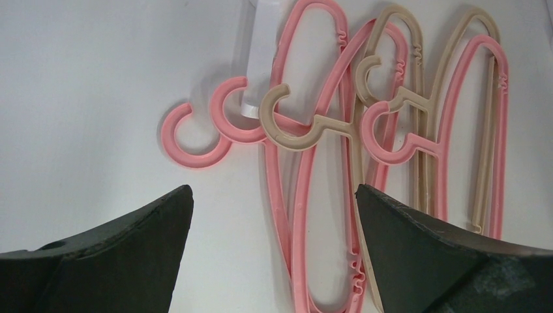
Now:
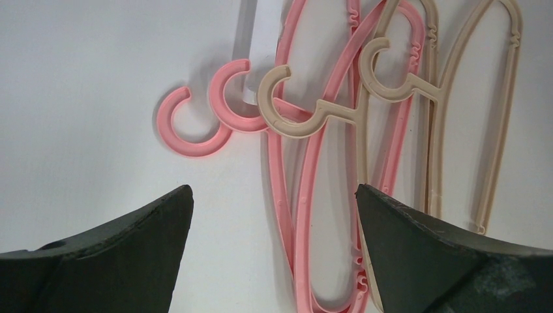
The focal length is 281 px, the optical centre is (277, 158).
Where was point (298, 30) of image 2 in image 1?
[291, 49]
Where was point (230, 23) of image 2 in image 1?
[228, 44]
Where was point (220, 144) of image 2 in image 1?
[221, 155]
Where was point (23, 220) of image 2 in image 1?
[33, 229]
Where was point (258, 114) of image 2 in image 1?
[256, 127]
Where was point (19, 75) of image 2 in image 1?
[34, 95]
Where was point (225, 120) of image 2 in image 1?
[226, 133]
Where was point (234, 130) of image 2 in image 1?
[233, 141]
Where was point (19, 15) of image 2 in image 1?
[36, 40]
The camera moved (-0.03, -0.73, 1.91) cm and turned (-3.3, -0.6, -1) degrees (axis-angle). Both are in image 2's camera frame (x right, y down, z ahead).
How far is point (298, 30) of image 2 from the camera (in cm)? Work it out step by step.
Same point in image 1: (291, 49)
Lens distortion: small
Corrected for the turn = (291, 49) rotated by (3.3, 0.6, 1) degrees = (296, 30)
Disparity in x = 296 - 298 = -2 px, too small to triangulate
Depth ≈ 34.0 cm
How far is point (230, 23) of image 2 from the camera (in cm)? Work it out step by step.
Same point in image 1: (228, 44)
Lens distortion: small
Corrected for the turn = (228, 44) rotated by (3.3, 0.6, 1) degrees = (232, 24)
Disparity in x = 232 - 230 = 2 px, too small to triangulate
Depth ≈ 32.2 cm
